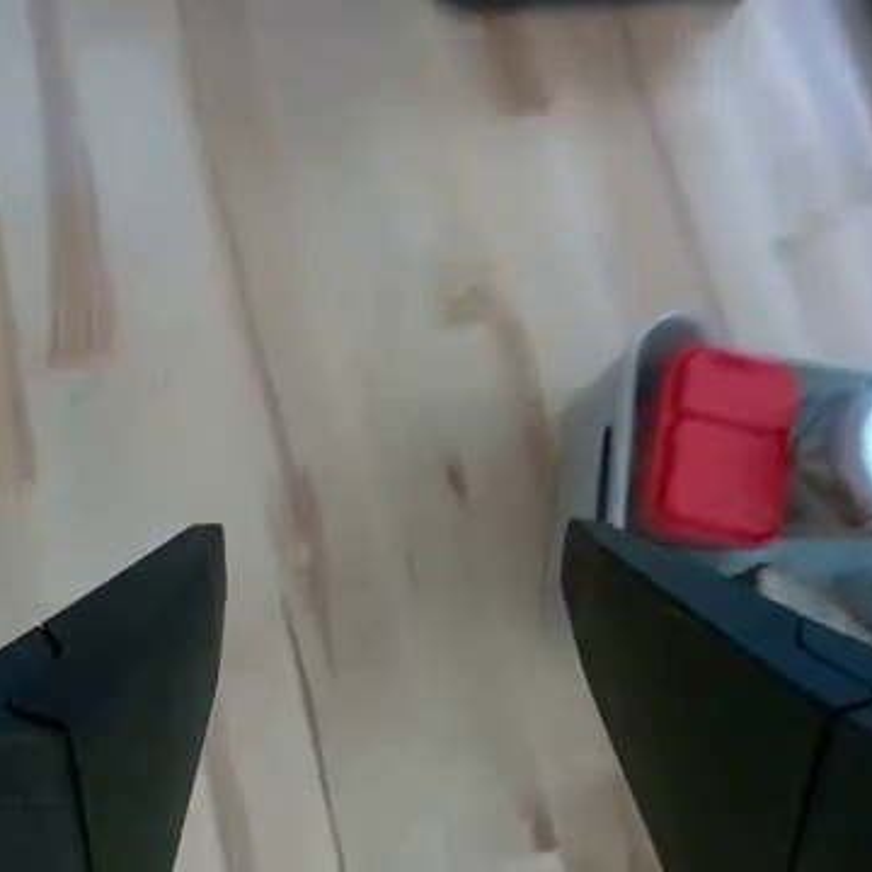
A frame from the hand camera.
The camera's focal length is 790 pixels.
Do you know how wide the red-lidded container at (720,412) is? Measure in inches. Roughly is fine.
2 in
